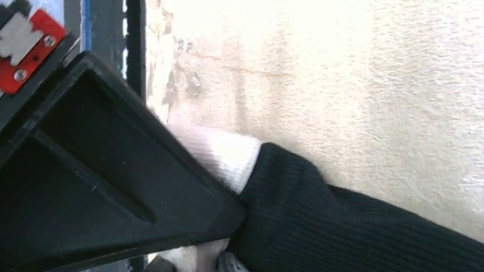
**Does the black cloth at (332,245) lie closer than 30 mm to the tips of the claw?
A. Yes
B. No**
B

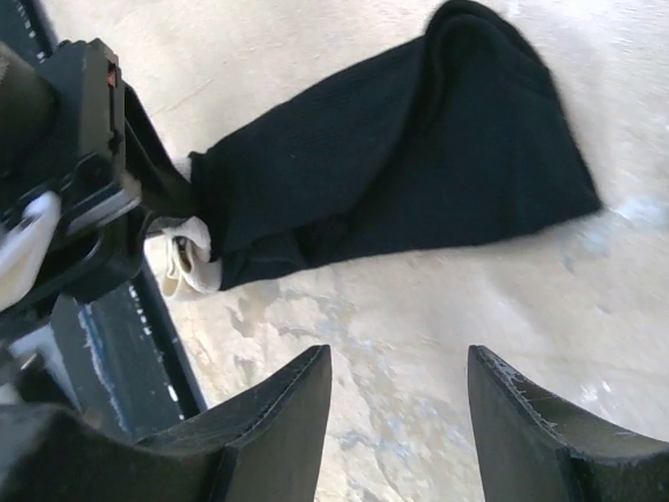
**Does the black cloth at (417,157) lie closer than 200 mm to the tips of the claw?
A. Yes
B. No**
A

